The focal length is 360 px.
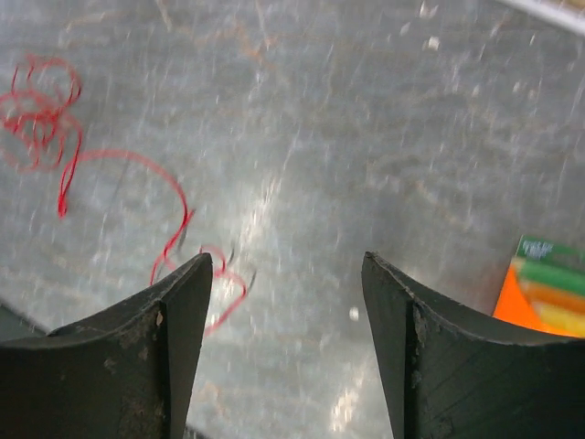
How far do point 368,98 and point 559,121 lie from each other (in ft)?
0.417

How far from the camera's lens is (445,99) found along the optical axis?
25.1 cm

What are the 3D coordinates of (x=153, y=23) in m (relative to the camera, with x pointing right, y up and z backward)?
(-0.117, 0.167, -0.300)

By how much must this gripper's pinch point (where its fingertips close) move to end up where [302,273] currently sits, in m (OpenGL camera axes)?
(0.011, -0.022, -0.123)

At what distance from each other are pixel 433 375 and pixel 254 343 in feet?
0.721

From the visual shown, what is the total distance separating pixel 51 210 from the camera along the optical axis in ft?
1.054

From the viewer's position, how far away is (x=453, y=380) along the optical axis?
2.69 inches

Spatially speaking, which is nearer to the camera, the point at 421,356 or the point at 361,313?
the point at 421,356

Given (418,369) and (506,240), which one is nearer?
(418,369)

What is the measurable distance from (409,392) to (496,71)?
9.35 inches

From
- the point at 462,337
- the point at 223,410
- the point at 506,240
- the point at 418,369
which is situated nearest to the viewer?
the point at 462,337

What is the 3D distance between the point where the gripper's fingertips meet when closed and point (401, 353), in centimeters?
6.2

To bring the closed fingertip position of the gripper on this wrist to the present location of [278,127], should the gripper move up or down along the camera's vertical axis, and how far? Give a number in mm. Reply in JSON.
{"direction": "up", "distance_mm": 90}

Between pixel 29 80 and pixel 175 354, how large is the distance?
34.9 cm

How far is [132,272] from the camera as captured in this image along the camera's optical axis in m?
0.304

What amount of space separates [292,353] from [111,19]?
321mm

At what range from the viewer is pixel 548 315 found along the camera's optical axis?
18.1cm

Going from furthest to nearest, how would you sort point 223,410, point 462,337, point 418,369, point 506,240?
point 223,410
point 506,240
point 418,369
point 462,337

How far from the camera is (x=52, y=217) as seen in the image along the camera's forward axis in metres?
0.321

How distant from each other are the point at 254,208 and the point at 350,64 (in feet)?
0.428

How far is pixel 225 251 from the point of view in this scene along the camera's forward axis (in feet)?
0.936

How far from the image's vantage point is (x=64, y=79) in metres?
0.319

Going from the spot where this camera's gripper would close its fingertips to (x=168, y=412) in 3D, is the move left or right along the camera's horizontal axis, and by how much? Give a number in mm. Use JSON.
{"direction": "left", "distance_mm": 31}

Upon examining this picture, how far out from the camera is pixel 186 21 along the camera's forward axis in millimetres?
293

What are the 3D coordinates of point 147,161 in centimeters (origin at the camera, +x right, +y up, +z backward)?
(-12.1, 4.9, -30.1)

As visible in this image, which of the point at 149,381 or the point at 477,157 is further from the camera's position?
the point at 477,157

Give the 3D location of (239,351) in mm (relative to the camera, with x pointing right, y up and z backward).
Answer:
(-41, -104, -283)
